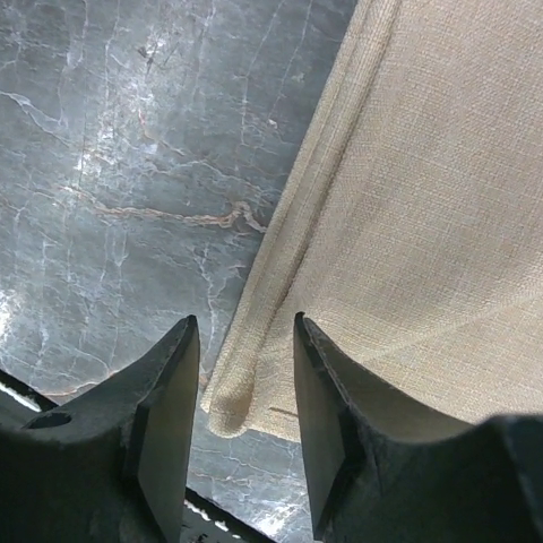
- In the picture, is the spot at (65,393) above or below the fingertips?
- below
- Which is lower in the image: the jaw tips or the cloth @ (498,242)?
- the jaw tips
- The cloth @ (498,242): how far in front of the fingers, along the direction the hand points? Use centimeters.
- 2.3 cm
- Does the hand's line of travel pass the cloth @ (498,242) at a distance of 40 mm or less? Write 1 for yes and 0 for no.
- 0
